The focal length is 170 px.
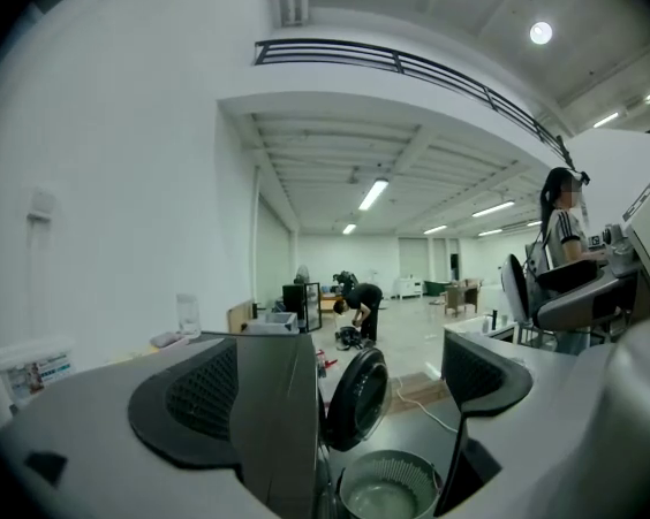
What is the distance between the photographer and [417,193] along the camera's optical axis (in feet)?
10.753

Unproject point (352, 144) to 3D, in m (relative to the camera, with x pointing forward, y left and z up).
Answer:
(1.962, -0.326, 1.482)

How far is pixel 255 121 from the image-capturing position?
154.7 cm

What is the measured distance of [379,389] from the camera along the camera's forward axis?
2.227ft

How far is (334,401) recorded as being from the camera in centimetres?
50.1

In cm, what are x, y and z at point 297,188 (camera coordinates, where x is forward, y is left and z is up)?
(324.2, 54.1, 139.1)

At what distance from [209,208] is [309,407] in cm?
143.2

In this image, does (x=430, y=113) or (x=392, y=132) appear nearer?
(x=430, y=113)

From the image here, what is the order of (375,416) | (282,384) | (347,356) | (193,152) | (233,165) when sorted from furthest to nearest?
(347,356) > (233,165) > (193,152) > (375,416) > (282,384)

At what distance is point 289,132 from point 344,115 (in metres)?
0.671

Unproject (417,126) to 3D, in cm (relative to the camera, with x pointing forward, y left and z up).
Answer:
(149.6, -101.7, 151.5)

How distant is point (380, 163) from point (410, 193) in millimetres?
1388

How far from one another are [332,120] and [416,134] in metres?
0.987

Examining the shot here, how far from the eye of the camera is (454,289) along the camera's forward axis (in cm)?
355.8

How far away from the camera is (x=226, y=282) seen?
4.846 ft

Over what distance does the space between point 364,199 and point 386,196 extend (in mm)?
878

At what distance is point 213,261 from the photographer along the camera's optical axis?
1.284m

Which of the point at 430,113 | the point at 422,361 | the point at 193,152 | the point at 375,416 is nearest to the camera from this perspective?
the point at 375,416

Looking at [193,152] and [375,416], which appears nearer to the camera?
[375,416]

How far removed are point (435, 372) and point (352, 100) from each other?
2.862m

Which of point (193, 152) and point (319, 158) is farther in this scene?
point (319, 158)

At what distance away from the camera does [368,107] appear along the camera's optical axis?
1138 millimetres

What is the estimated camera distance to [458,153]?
181.2 cm
